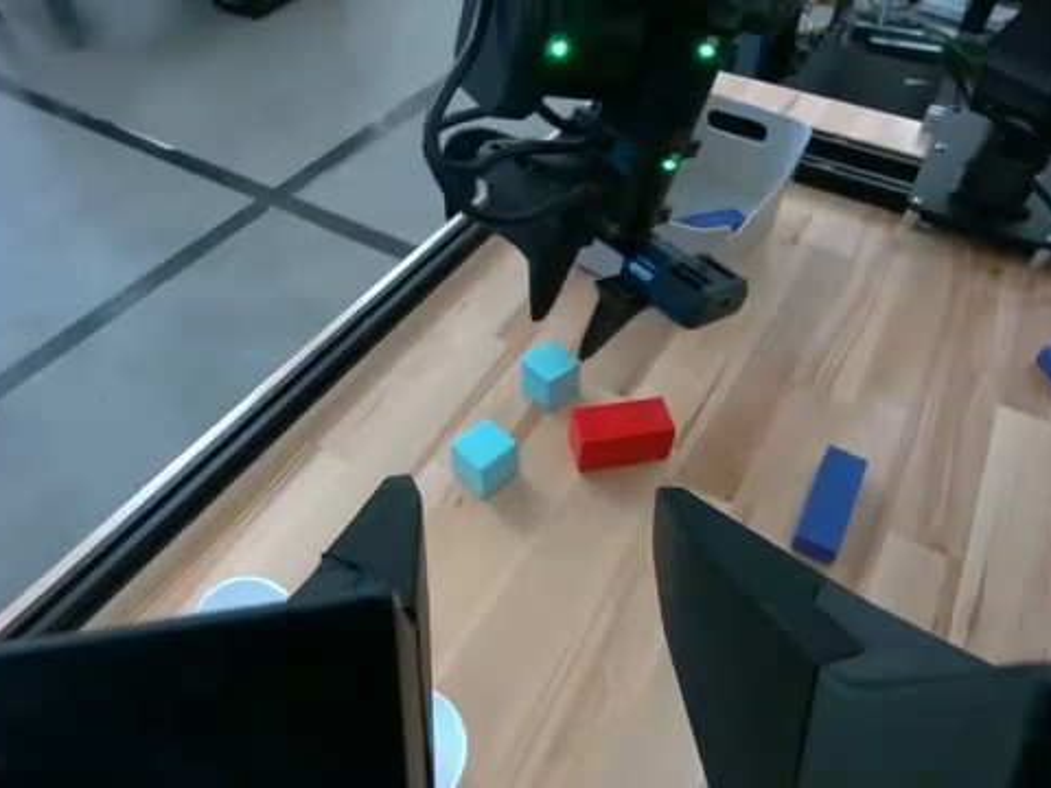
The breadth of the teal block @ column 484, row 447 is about 4.0 cm.
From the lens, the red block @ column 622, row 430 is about 43.5 cm away.
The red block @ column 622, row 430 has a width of 3.8 cm.
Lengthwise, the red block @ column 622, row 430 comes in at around 6.4 cm.
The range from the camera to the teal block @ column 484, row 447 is 42.4 cm.
